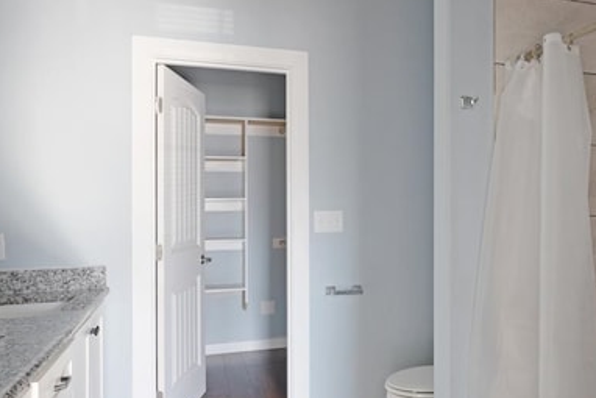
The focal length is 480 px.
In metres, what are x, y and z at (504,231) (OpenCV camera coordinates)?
(0.72, 0.11, 1.60)

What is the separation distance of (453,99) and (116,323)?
1825 mm

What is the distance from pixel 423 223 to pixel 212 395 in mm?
1772

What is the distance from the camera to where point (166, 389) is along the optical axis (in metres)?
2.50

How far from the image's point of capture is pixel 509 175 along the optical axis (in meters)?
1.62

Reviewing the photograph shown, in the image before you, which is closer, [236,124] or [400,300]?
[400,300]

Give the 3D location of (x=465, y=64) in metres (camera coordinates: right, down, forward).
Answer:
(0.62, -0.49, 1.71)

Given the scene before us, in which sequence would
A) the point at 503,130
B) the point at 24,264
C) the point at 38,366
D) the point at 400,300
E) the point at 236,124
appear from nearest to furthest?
the point at 38,366 < the point at 503,130 < the point at 24,264 < the point at 400,300 < the point at 236,124

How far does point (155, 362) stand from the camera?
2.39 meters

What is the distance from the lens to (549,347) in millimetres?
1473

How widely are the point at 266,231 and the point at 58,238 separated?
214 cm

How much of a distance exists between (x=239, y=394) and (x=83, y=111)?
200 centimetres

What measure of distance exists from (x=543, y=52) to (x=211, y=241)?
10.2ft

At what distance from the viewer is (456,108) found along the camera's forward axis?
1706 mm

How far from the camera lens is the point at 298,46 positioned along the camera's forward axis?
2531 mm

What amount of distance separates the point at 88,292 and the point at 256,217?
7.00ft

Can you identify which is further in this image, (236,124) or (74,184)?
(236,124)

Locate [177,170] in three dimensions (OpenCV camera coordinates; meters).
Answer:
(-0.64, -0.15, 2.61)

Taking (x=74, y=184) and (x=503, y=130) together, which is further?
(x=74, y=184)

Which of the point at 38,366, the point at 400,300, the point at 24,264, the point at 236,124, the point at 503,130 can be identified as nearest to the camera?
the point at 38,366

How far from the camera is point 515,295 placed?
5.16 ft

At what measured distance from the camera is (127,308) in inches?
92.1

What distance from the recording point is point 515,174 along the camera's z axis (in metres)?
1.60
